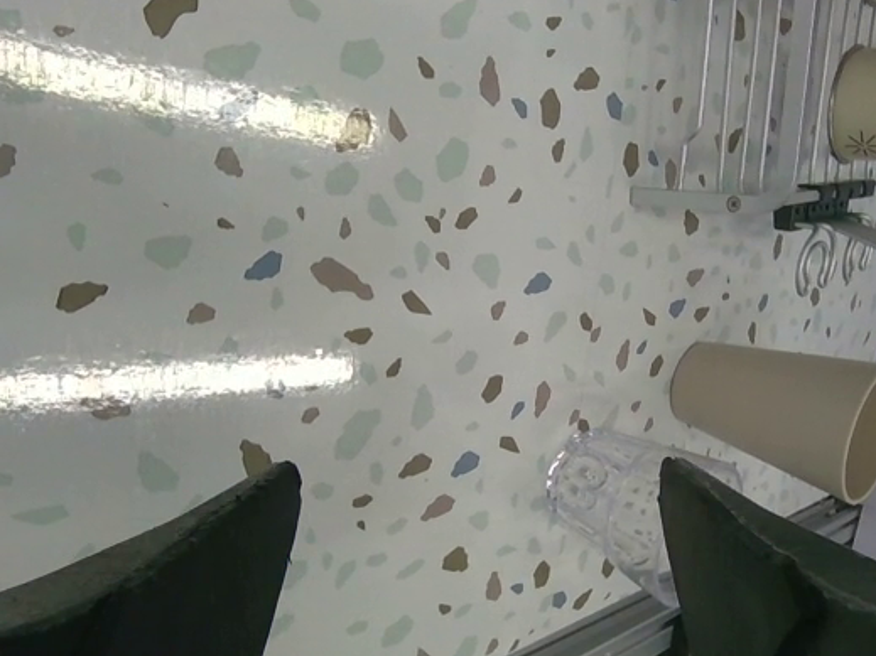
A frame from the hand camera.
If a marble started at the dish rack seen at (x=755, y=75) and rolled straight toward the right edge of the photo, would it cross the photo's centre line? no
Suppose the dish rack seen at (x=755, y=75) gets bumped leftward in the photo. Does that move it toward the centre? yes
